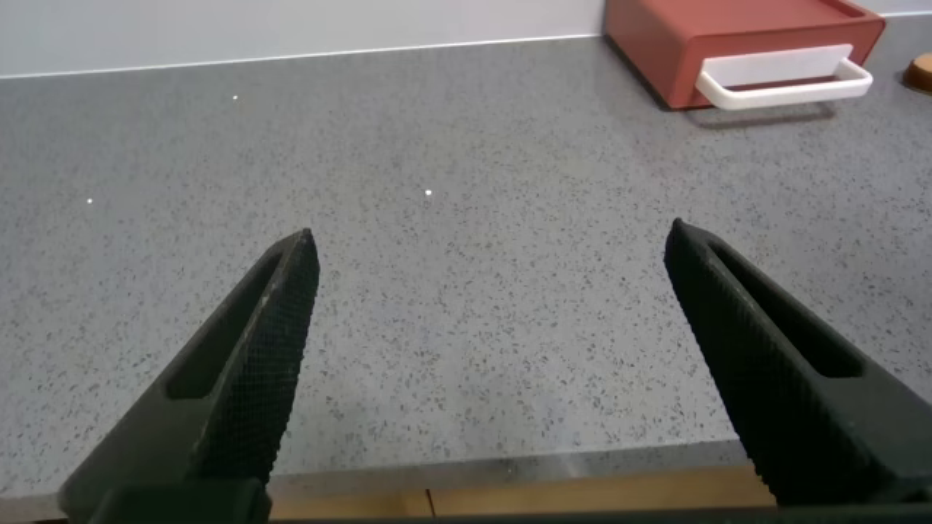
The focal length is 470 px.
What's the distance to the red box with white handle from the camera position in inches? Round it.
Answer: 18 in
